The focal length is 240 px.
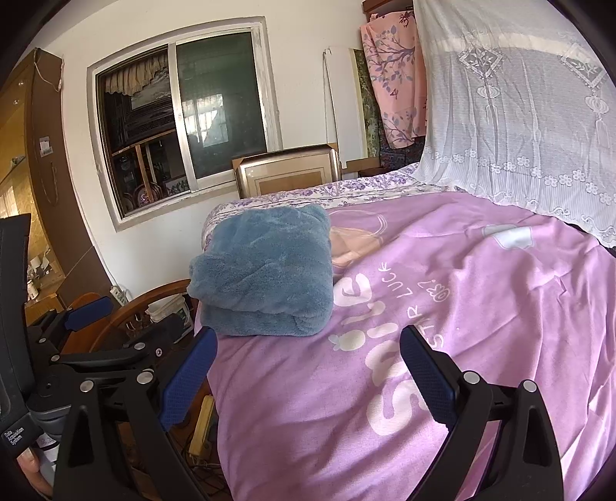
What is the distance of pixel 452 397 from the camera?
0.197 ft

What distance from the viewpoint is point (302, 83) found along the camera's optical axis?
3.766 feet

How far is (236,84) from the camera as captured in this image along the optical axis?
1.11 m

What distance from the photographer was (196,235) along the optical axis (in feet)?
4.47

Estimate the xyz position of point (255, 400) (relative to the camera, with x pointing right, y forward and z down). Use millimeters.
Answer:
(-54, 205, 139)

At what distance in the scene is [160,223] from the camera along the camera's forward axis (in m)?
1.24

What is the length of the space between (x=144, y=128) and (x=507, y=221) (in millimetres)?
2017

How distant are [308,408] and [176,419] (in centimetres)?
16.1

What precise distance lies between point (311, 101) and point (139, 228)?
132.3 cm

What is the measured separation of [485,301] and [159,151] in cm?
199.1

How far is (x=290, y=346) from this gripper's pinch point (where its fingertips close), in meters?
0.14

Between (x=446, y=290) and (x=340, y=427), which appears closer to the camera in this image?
(x=340, y=427)

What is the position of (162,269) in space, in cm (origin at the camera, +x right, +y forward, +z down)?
(-97.6, 135.2, 4.6)

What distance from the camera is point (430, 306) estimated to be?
288mm

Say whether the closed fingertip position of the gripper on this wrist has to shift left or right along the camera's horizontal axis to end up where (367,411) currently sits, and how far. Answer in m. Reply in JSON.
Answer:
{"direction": "right", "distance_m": 0.050}

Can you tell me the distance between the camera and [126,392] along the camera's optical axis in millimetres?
52

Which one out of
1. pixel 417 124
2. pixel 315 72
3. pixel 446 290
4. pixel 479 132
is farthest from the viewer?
pixel 315 72

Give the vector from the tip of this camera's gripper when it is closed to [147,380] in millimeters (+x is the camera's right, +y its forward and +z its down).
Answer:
(-59, -68, 5)

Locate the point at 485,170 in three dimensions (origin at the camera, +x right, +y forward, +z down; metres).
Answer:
(0.614, 0.617, -0.321)

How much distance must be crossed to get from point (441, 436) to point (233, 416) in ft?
0.66

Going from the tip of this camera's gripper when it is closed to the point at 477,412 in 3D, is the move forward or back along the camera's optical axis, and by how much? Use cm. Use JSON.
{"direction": "back", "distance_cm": 8.2}

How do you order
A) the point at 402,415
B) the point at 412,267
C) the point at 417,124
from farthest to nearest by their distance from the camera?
the point at 417,124, the point at 412,267, the point at 402,415

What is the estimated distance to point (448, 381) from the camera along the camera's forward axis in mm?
65

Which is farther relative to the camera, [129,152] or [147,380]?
[129,152]

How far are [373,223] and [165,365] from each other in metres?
0.52

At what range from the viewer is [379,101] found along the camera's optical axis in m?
1.16

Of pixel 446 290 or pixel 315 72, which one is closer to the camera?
pixel 446 290
